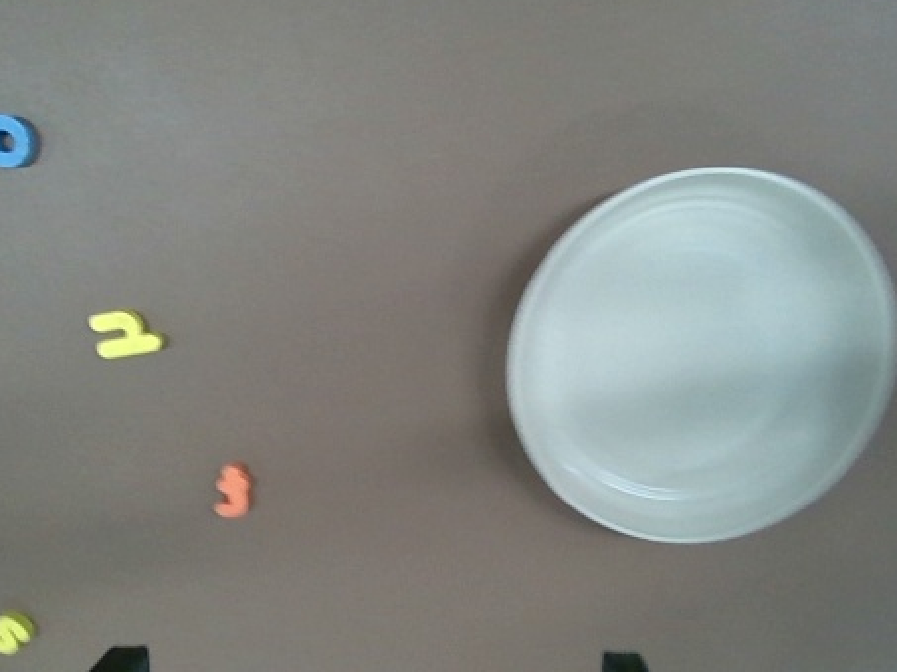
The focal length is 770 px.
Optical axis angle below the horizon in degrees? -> 78
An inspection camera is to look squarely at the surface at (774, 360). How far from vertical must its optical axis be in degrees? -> 2
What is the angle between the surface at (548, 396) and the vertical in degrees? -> 67
